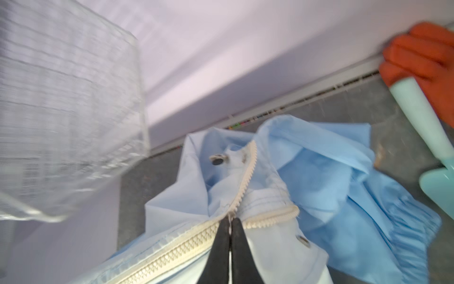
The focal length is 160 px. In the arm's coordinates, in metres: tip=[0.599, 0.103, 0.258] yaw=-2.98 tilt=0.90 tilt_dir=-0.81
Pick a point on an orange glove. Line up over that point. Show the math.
Orange glove: at (418, 54)
Spot straight below the gripper: (305, 193)
Offset right in the picture ≈ 0.170 m
Offset up in the picture ≈ 0.182 m
Picture right, in the arm's axes = (cos(yaw), sin(yaw)) = (cos(-2.98), sin(-2.98)) = (-0.987, -0.161)
Picture up, in the arm's axes = (-sin(yaw), cos(yaw)) = (0.161, -0.987)
Move = offset right × picture right + offset up × picture up = 0.170 × (-0.987, -0.161) + 0.182 × (0.161, -0.987) = (-0.138, -0.207) m
New position = tip + move = (0.599, 0.103) + (-0.138, -0.207) = (0.461, -0.104) m
Distance to move = √((-0.138)² + (-0.207)²) = 0.249 m
Lined up before moving (within 0.02 m)? 0.249 ≥ 0.02, so no
